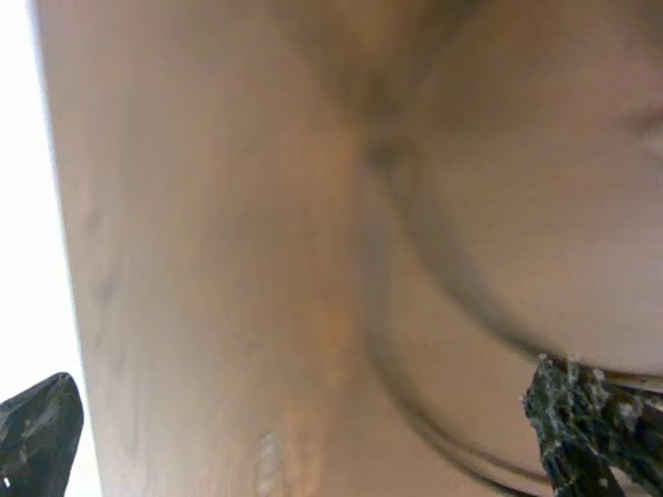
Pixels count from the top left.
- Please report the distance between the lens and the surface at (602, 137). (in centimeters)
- approx. 15.7 cm
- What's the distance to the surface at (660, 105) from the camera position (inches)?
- approx. 5.8 in
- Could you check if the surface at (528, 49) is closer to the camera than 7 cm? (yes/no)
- no
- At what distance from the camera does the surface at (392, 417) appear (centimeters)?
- approx. 25.8 cm
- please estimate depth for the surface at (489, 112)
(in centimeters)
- approx. 17.3 cm
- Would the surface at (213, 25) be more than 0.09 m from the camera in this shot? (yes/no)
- yes
